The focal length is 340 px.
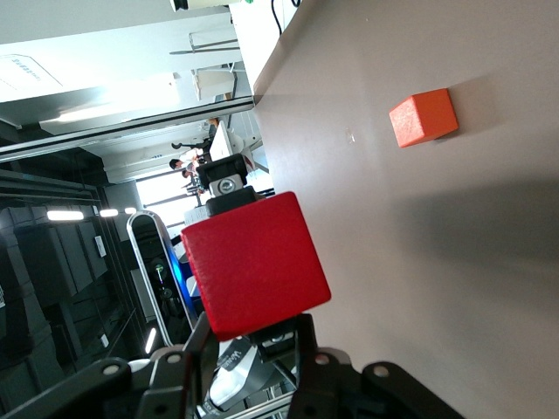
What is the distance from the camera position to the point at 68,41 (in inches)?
81.81

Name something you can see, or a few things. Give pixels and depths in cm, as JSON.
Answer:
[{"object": "block", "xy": [254, 263], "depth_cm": 16.0}]

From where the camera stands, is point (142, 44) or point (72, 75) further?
point (72, 75)

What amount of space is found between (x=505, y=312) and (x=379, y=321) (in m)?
0.336

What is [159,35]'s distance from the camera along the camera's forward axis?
2241mm

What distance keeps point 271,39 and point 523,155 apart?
727mm

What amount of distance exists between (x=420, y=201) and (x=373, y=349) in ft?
1.434

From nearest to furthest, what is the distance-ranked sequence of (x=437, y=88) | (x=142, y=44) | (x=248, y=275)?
1. (x=248, y=275)
2. (x=437, y=88)
3. (x=142, y=44)

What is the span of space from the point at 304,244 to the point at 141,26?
2.429m

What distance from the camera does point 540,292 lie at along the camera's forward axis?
33.3cm

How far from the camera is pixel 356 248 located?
27.84 inches

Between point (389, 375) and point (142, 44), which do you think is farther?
point (142, 44)

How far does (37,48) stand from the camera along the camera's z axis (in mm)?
2078

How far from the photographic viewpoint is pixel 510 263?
357 mm

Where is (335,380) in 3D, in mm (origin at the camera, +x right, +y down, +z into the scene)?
(17, 54, 108)

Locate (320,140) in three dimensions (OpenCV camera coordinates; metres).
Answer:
(0.084, -0.155, 0.741)

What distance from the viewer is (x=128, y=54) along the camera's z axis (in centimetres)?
238.9

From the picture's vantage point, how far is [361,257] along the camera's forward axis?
2.285 ft
